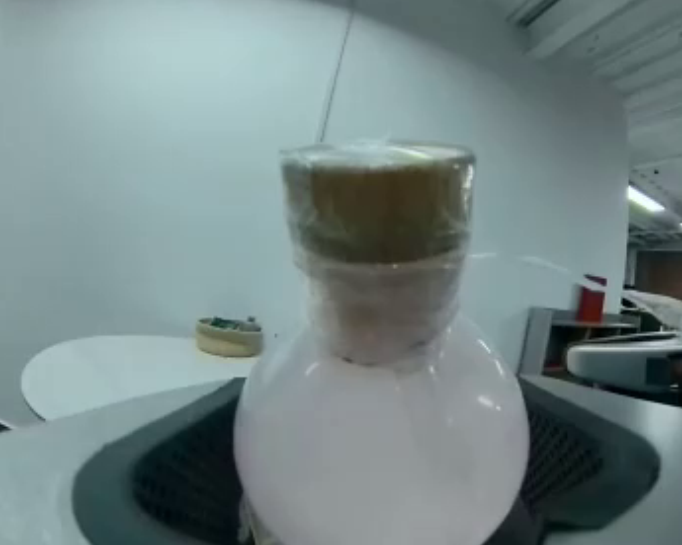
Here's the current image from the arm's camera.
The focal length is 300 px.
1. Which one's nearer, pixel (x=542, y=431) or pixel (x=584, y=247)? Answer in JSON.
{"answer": "pixel (x=542, y=431)"}
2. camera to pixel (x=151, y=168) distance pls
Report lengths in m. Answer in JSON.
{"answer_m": 0.950}
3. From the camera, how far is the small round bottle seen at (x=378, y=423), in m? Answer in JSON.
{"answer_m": 0.059}
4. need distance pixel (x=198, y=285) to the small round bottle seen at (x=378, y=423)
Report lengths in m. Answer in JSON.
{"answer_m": 1.082}
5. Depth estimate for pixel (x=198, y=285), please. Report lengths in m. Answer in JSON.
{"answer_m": 1.016}
